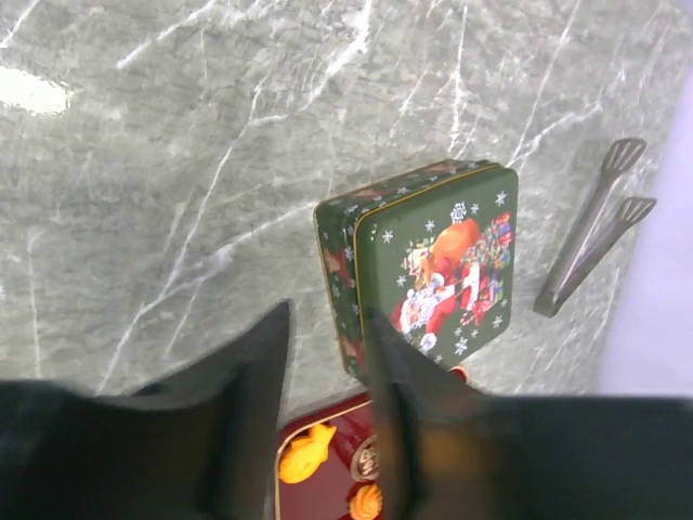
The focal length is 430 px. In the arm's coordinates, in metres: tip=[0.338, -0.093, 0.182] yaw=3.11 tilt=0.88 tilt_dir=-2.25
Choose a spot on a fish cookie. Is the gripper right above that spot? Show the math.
Fish cookie: pixel (305, 456)
Where the gripper would land: (187, 241)
Error right in the image ≈ 0.082 m
Error up in the image ≈ -0.195 m
Image right, in the arm's axes = (cos(yaw), sin(yaw)) = (cos(3.11), sin(3.11)) = (-1.000, 0.032)
Image up, in the arm's axes = (-sin(yaw), cos(yaw)) = (-0.032, -1.000)
Move = error right × image right + error up × image up = 0.082 × (-1.000, 0.032) + (-0.195) × (-0.032, -1.000) = (-0.076, 0.198) m
Goal = tip + move = (0.338, -0.093) + (-0.076, 0.198) = (0.262, 0.105) m
Distance to move = √((-0.076)² + 0.198²) = 0.212 m
Lined up (within 0.02 m)? 0.212 ≥ 0.02, so no
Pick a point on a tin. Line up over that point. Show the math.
Tin: pixel (433, 261)
Where the gripper would land: (187, 241)
Error right in the image ≈ 0.167 m
Error up in the image ≈ -0.021 m
Image right, in the arm's axes = (cos(yaw), sin(yaw)) = (cos(3.11), sin(3.11)) = (-1.000, 0.032)
Image up, in the arm's axes = (-sin(yaw), cos(yaw)) = (-0.032, -1.000)
Move = error right × image right + error up × image up = 0.167 × (-1.000, 0.032) + (-0.021) × (-0.032, -1.000) = (-0.166, 0.026) m
Goal = tip + move = (0.338, -0.093) + (-0.166, 0.026) = (0.172, -0.067) m
Distance to move = √((-0.166)² + 0.026²) = 0.168 m
Lined up before moving (within 0.02 m)? 0.168 ≥ 0.02, so no
